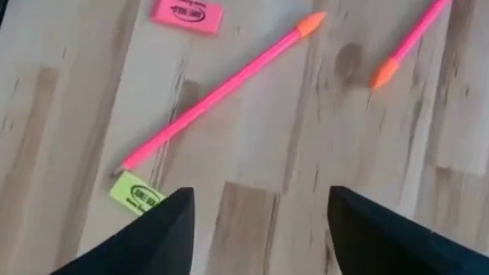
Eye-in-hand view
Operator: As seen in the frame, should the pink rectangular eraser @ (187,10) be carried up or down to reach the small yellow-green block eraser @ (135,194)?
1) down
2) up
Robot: 1
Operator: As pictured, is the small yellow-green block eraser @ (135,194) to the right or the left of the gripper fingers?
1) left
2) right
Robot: 1
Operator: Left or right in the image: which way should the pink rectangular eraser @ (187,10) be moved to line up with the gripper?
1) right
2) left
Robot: 1
